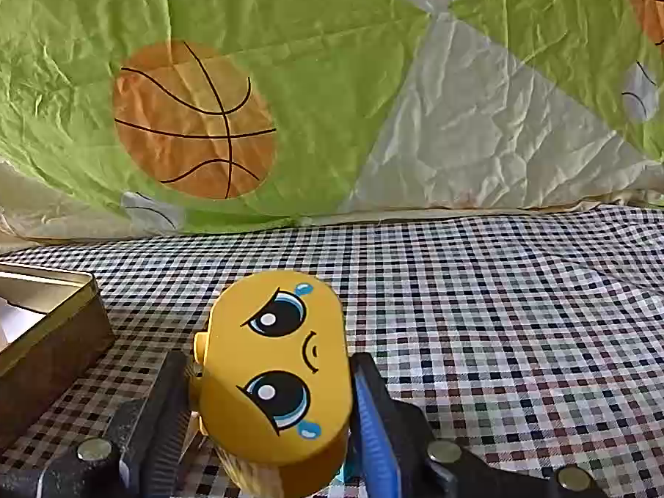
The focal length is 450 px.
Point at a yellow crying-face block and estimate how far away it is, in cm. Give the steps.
Location: (274, 396)
Endpoints: (195, 385), (350, 383)
Size in the image = √((350 − 195)² + (385 − 383)²) = 155 px
Real size ≈ 3.9 cm
Depth = focal length × real size / size in the image = 450 × 3.9 / 155 = 11.3 cm
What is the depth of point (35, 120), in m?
0.417
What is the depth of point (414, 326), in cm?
28.8
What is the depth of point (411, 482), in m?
0.070
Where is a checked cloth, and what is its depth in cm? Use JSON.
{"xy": [637, 346], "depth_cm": 21.8}
